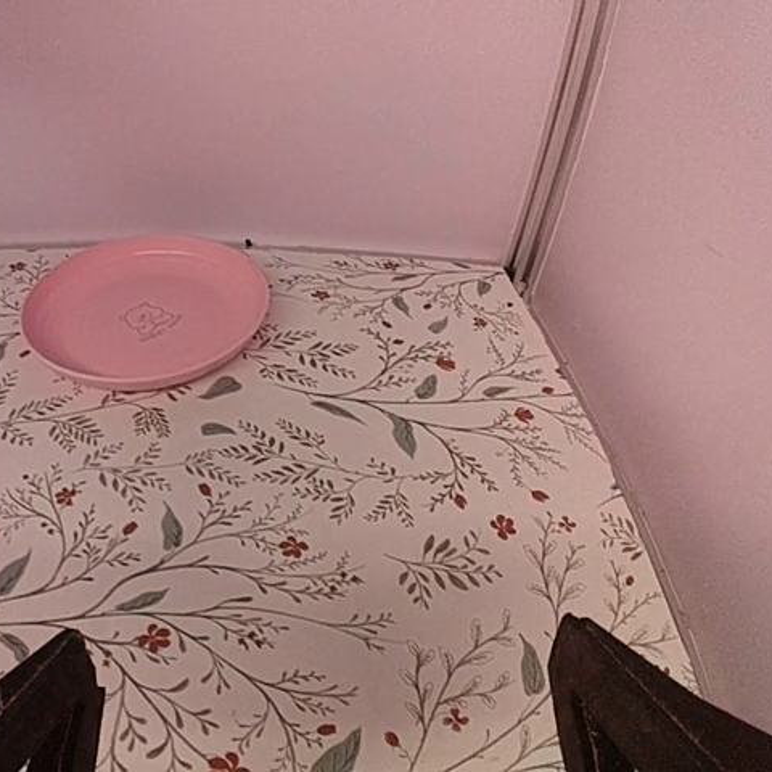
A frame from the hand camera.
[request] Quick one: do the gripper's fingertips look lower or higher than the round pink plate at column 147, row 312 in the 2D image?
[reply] Lower.
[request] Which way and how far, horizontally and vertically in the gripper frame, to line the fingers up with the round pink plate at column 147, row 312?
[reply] 0.139 metres left / 0.043 metres down.
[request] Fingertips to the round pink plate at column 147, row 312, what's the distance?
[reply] About 0.378 metres.
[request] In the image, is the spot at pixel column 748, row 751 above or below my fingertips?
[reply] Below.
